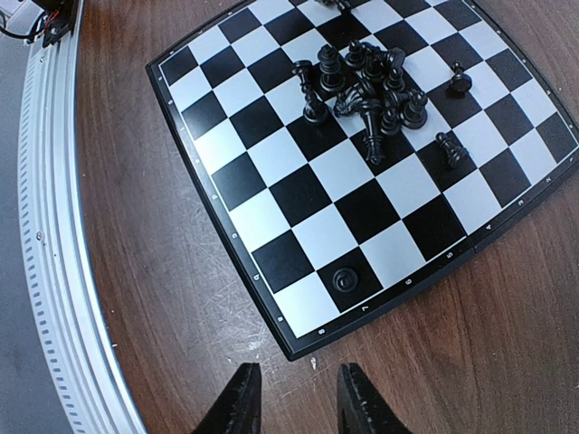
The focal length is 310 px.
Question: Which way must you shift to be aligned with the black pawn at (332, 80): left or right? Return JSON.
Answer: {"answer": "right"}

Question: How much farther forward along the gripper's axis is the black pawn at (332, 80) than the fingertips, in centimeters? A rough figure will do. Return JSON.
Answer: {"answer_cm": 15}

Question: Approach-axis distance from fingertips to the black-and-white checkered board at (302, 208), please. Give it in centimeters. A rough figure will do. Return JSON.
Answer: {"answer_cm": 12}

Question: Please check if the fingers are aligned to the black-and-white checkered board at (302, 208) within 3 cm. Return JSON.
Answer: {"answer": true}

